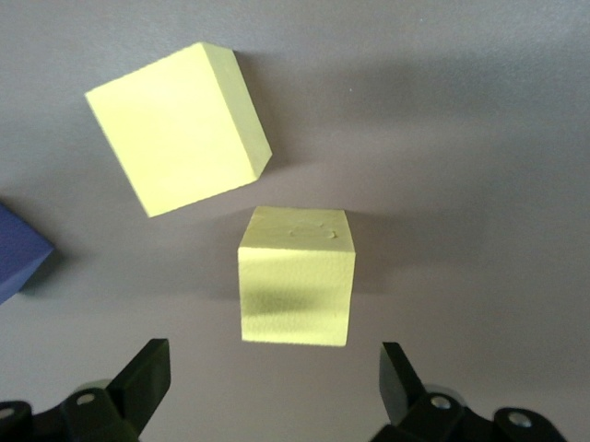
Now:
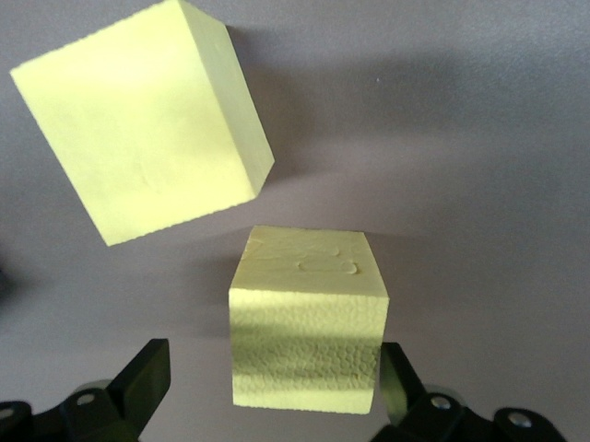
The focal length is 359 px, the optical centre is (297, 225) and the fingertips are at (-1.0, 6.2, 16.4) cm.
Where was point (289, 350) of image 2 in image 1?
[283, 294]
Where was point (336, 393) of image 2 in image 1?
[320, 329]
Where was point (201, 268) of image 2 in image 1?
[215, 241]
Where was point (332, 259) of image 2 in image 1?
[316, 228]
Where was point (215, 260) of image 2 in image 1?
[226, 234]
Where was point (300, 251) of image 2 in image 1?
[292, 223]
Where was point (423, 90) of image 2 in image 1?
[386, 96]
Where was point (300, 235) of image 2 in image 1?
[292, 212]
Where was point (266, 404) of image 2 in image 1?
[267, 339]
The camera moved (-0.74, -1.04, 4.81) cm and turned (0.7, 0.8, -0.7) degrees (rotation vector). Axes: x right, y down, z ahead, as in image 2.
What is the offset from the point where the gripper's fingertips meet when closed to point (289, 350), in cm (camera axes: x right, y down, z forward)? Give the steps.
Match in image 1: (283, 294)
Lens distortion: small
Corrected for the turn = (283, 294) rotated by (-0.7, -0.8, 0.7) degrees = (277, 298)
Disparity in y = 298 - 350 = -52 px
Pixels from centre = 298 - 225 = 73 px
Depth = (focal length * move down - pixels from centre * move ahead) / disparity = (359 * (-1.04) - 73 * 4.81) / (-52) = (-373.36 - 351.13) / (-52) = -724.49 / (-52) = 13.9 cm
Right of the camera = (x - centre x) * depth / focal length = (289 - 297) * 13.9 / 359 = -0.3 cm
Down from the camera = (y - centre y) * depth / focal length = (350 - 225) * 13.9 / 359 = 4.8 cm
Offset = (right, down, depth) - fingertips = (-0.3, 4.8, 13.9) - (-1.0, 6.2, 16.4) = (0.7, -1.4, -2.5) cm
Would the fingertips close on that exact spot? maybe
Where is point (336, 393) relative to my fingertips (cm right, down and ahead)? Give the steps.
Match in image 1: (320, 329)
Lens distortion: small
Corrected for the turn = (320, 329) rotated by (-0.7, -0.8, 0.7) degrees = (314, 334)
Disparity in y = 334 - 393 = -59 px
Pixels from centre = 334 - 225 = 109 px
Depth = (focal length * move down - pixels from centre * move ahead) / disparity = (359 * (-1.04) - 109 * 4.81) / (-59) = (-373.36 - 524.29) / (-59) = -897.65 / (-59) = 15.2 cm
Right of the camera = (x - centre x) * depth / focal length = (336 - 297) * 15.2 / 359 = 1.7 cm
Down from the camera = (y - centre y) * depth / focal length = (393 - 225) * 15.2 / 359 = 7.1 cm
Offset = (right, down, depth) - fingertips = (1.7, 7.1, 15.2) - (-1.0, 6.2, 16.4) = (2.7, 0.9, -1.2) cm
Would the fingertips close on that exact spot? maybe
